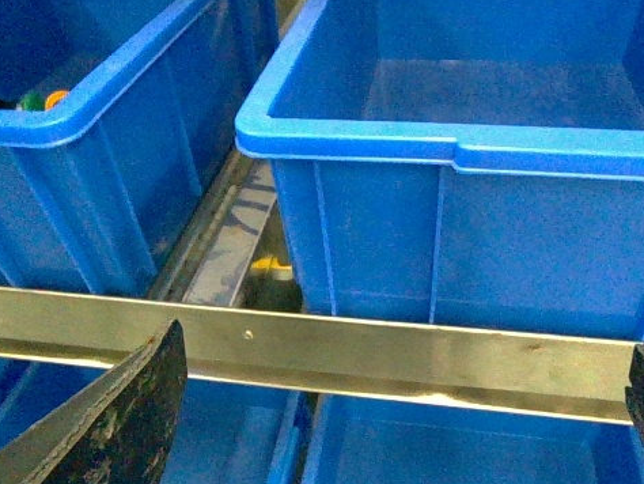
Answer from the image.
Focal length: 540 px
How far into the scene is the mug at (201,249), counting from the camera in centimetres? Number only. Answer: not in the image
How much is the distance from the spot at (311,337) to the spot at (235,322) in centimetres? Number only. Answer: 5.0
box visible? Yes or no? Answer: yes
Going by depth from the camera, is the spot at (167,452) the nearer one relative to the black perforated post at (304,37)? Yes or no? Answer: no black perforated post in view
